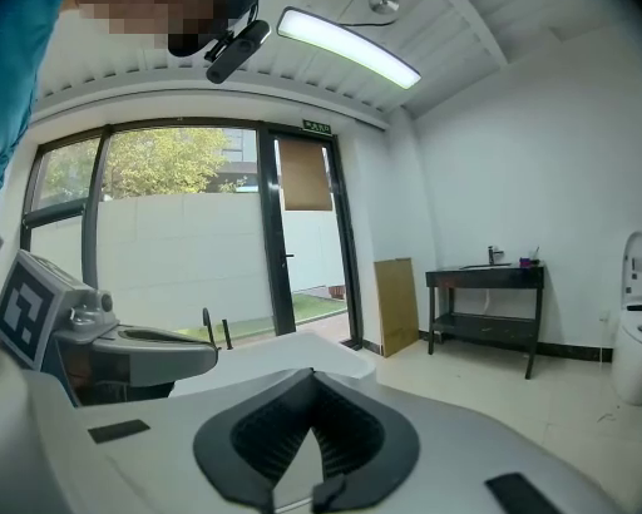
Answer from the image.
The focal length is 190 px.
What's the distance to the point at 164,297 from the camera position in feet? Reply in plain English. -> I'd say 4.2 ft.
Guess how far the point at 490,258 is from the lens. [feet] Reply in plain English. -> Looks like 4.7 ft.
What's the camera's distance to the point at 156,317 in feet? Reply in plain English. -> That's 4.0 ft.
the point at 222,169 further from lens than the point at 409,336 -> No
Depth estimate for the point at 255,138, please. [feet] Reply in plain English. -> I'd estimate 5.8 ft.
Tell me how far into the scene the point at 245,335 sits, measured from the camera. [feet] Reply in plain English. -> Approximately 5.1 ft.
